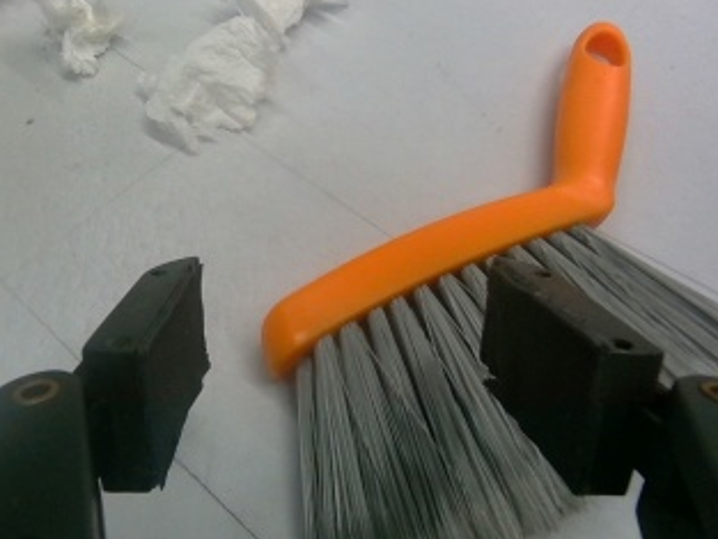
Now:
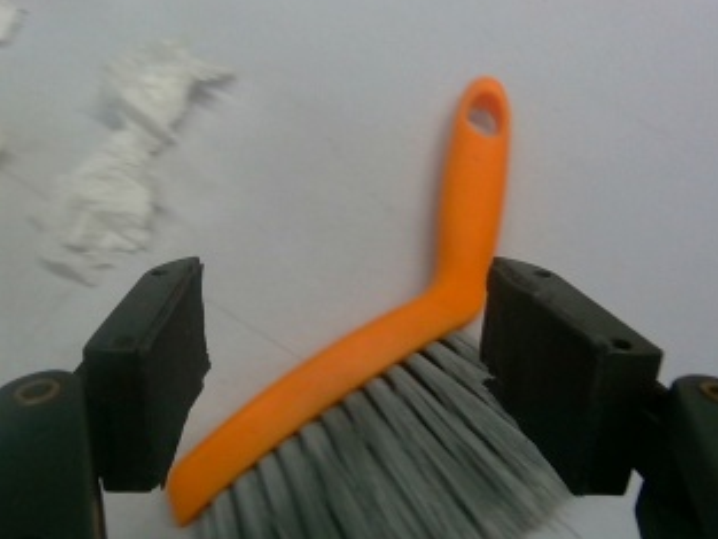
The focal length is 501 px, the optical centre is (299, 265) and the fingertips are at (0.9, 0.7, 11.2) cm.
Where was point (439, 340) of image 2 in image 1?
[562, 231]
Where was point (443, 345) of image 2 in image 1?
[568, 235]
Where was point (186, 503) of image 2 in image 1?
[279, 349]
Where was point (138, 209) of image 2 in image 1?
[250, 87]
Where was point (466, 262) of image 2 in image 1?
[590, 164]
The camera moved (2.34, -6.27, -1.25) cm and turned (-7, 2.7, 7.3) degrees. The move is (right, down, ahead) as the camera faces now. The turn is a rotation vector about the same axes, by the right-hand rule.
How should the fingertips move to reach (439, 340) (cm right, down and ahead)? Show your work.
Same point in image 1: (562, 231)
Lens distortion: small
With the camera's turn undone = (562, 231) rotated by (7, -2.7, -7.3) degrees = (527, 139)
Parallax in y = 139 - 340 = -201 px
Pixels from centre = 139 - 265 = -126 px
Depth = (focal length * move down - pixels from centre * move ahead) / parallax = (501 * (-6.27) - (-126) * (-1.25)) / (-201) = (-3141.27 - 157.5) / (-201) = -3298.77 / (-201) = 16.4 cm
Right of the camera = (x - centre x) * depth / focal length = (439 - 299) * 16.4 / 501 = 4.6 cm
Down from the camera = (y - centre y) * depth / focal length = (340 - 265) * 16.4 / 501 = 2.5 cm
Offset = (right, down, depth) - fingertips = (4.6, 2.5, 16.4) - (0.9, 0.7, 11.2) = (3.7, 1.8, 5.2) cm
Would the fingertips close on that exact spot? no
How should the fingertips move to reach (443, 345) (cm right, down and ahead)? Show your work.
Same point in image 1: (568, 235)
Lens distortion: small
With the camera's turn undone = (568, 235) rotated by (7, -2.7, -7.3) degrees = (533, 142)
Parallax in y = 142 - 345 = -203 px
Pixels from centre = 142 - 265 = -123 px
Depth = (focal length * move down - pixels from centre * move ahead) / parallax = (501 * (-6.27) - (-123) * (-1.25)) / (-203) = (-3141.27 - 153.75) / (-203) = -3295.02 / (-203) = 16.2 cm
Right of the camera = (x - centre x) * depth / focal length = (443 - 299) * 16.2 / 501 = 4.7 cm
Down from the camera = (y - centre y) * depth / focal length = (345 - 265) * 16.2 / 501 = 2.6 cm
Offset = (right, down, depth) - fingertips = (4.7, 2.6, 16.2) - (0.9, 0.7, 11.2) = (3.8, 1.9, 5.0) cm
Would the fingertips close on that exact spot? no
